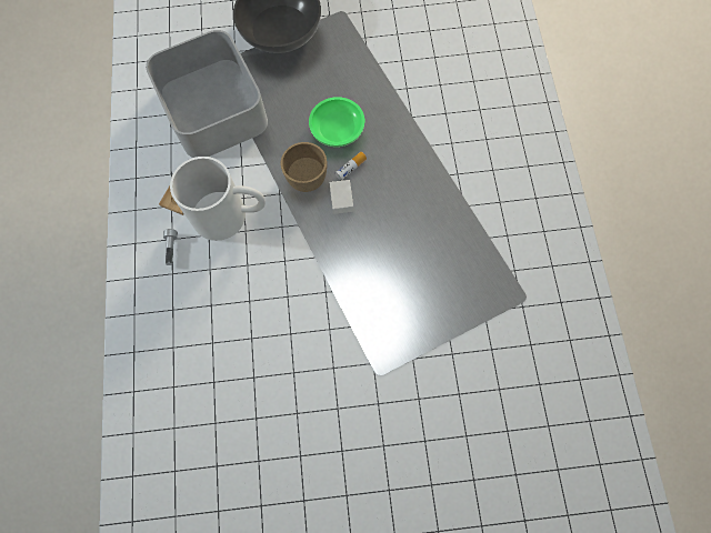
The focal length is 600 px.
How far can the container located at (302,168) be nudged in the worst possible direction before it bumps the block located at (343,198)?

Approx. 10mm

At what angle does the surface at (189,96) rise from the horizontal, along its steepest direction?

Approx. 0 deg

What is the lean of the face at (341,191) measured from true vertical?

Approx. 90 deg

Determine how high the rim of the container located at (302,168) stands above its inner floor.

Approx. 32mm

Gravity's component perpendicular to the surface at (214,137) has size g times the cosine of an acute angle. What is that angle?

Approx. 90 deg

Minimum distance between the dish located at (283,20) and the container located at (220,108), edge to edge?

Approx. 24mm

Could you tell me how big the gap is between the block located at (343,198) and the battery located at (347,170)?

Approx. 7mm

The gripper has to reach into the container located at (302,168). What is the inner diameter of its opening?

Approx. 59mm

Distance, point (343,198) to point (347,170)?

Approx. 47mm

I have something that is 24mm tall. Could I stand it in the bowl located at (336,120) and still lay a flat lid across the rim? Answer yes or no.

No

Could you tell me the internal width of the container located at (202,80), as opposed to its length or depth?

Approx. 126mm

